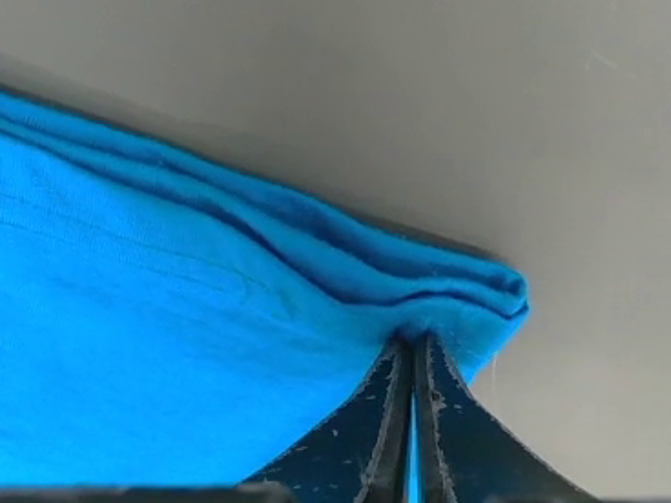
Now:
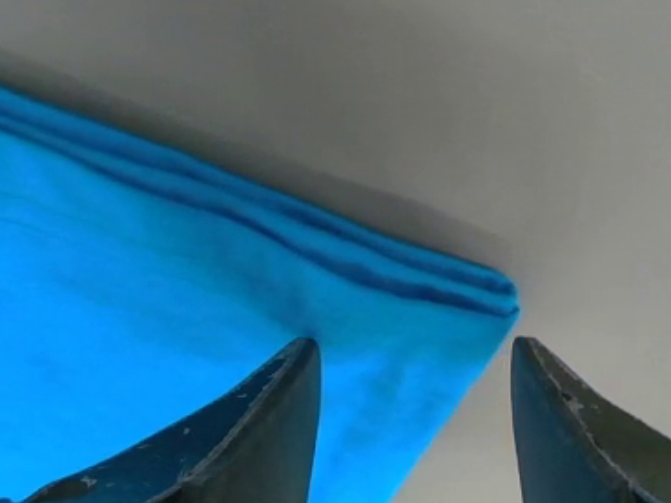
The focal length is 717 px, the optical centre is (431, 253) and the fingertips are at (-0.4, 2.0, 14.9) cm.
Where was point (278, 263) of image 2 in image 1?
[266, 268]
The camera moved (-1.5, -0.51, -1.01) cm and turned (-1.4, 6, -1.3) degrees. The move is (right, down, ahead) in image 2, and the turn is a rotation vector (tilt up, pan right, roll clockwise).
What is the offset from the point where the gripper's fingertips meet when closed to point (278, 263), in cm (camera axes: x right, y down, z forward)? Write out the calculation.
In image 1: (266, 268)
Lens distortion: small
Corrected for the turn = (266, 268) rotated by (1.4, -6, 1.3) degrees = (185, 246)
Disparity in x = 185 - 278 = -93 px
Pixels from centre = 185 - 431 = -246 px
Depth = (focal length · move right - pixels from centre · move ahead) / disparity = (717 · (-1.5) - (-246) · (-1.01)) / (-93) = (-1075.5 - 248.46) / (-93) = -1323.96 / (-93) = 14.2 cm
Right of the camera = (x - centre x) · depth / focal length = (278 - 431) · 14.2 / 717 = -3.0 cm
Down from the camera = (y - centre y) · depth / focal length = (263 - 253) · 14.2 / 717 = 0.2 cm
From the fingertips = (right, down, depth) - fingertips = (-3.0, 0.2, 14.2) - (-0.4, 2.0, 14.9) = (-2.6, -1.8, -0.7) cm
Between the fingers? maybe
